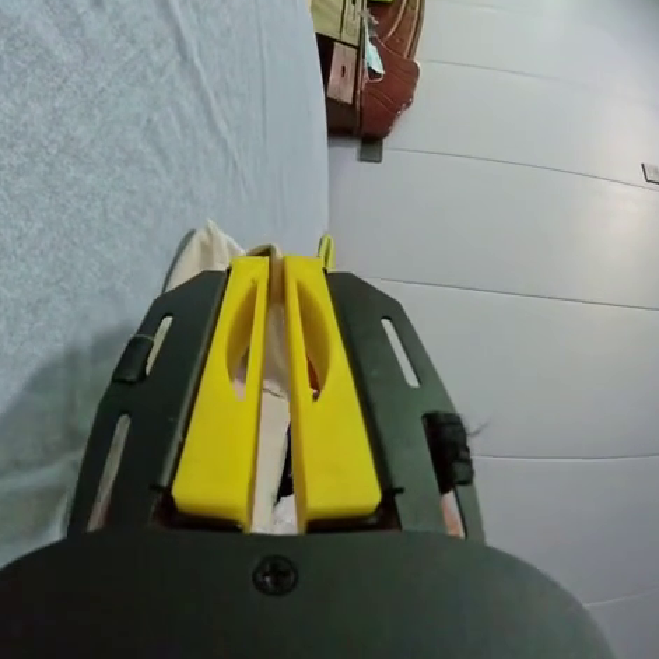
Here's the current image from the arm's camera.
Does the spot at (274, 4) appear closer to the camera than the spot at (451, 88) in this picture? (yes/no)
yes

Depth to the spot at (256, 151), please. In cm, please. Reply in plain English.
The scene depth at the spot at (256, 151) is 41.2 cm.

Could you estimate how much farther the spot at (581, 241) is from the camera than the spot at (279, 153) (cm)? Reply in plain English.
The range offset of the spot at (581, 241) beyond the spot at (279, 153) is 98.8 cm.

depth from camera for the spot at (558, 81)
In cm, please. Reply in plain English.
Relative to the camera, the spot at (558, 81) sits at a depth of 166.3 cm.

